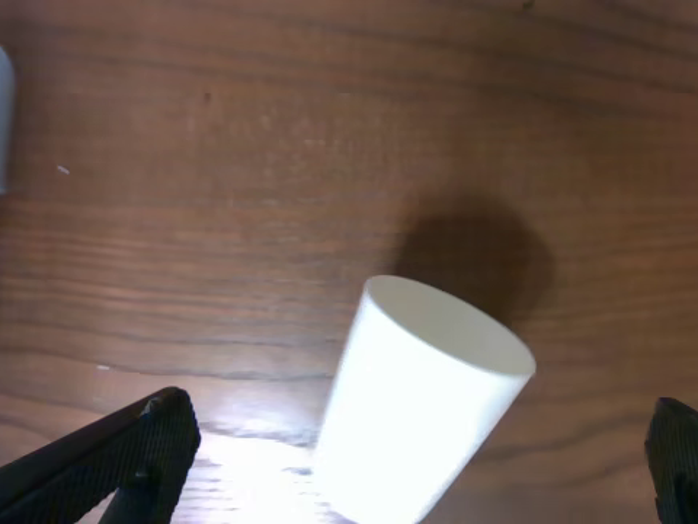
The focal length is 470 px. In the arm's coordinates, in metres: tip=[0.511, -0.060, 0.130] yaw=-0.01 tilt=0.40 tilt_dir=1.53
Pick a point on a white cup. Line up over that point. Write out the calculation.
White cup: pixel (436, 368)
Where the gripper would land: (412, 365)
Offset right in the picture ~ 0.008 m
Offset up in the picture ~ -0.001 m
Picture right, in the arm's axes = (cos(yaw), sin(yaw)) = (cos(-0.01), sin(-0.01)) = (1.000, -0.010)
Picture up, in the arm's axes = (-sin(yaw), cos(yaw)) = (0.010, 1.000)
Move = offset right * picture right + offset up * picture up = 0.008 * (1.000, -0.010) + (-0.001) * (0.010, 1.000) = (0.008, -0.001) m
Target = tip + move = (0.511, -0.060) + (0.008, -0.001) = (0.519, -0.061) m
Distance to move = sqrt(0.008**2 + (-0.001)**2) = 0.008 m
Already lined up (within 0.02 m)? 0.008 < 0.02, so yes
